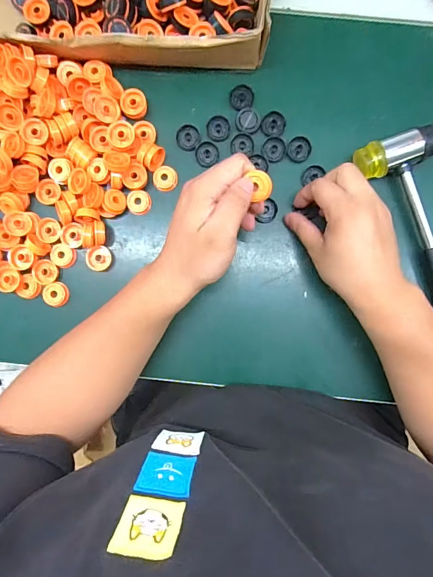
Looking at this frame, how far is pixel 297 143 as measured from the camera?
0.40m

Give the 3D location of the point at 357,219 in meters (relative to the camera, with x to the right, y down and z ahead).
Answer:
(0.120, -0.059, 0.327)

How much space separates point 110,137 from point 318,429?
334 millimetres

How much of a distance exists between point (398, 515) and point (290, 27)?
457mm

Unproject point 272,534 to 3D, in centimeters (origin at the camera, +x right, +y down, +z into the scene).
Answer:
(3.3, 14.4, 22.4)

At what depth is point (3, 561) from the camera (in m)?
0.20

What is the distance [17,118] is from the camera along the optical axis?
14.84 inches

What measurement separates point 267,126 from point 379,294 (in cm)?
20.5

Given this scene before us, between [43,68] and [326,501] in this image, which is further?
[43,68]

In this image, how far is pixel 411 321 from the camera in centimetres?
33.6

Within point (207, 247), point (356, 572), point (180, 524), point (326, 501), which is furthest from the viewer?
point (207, 247)

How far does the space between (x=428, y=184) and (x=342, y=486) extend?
12.62 inches

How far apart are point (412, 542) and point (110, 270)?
0.34m

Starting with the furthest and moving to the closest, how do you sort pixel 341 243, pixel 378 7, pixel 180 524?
1. pixel 378 7
2. pixel 341 243
3. pixel 180 524

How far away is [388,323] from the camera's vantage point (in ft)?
1.10

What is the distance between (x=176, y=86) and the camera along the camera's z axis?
16.01 inches

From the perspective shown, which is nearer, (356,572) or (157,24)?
(356,572)

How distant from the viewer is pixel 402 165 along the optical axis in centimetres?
37.8

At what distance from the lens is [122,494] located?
0.24m

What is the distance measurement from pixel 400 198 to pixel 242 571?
1.163ft

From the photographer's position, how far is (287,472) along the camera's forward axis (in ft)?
0.92

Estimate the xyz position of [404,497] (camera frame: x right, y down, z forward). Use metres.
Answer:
(0.124, 0.138, 0.252)

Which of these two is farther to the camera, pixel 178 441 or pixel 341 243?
pixel 341 243
